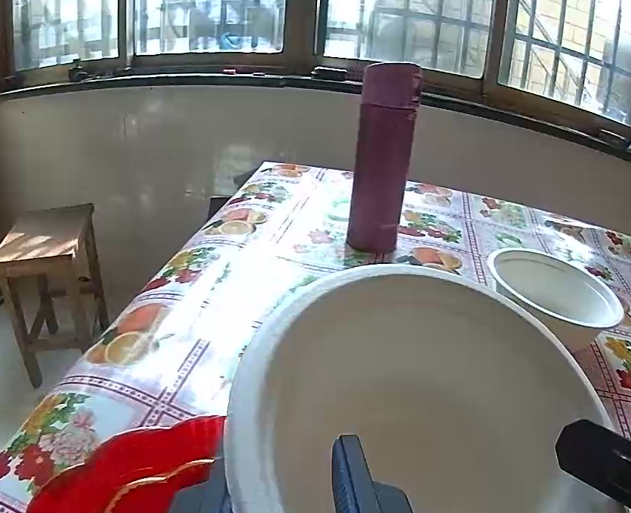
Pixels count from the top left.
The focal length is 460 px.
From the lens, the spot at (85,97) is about 146.1cm away.
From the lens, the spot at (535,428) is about 14.3cm away.
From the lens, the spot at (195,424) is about 23.0cm away.
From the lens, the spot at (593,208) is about 132.6cm away.
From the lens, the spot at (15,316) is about 112.7cm away.
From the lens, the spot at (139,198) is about 160.7cm away.
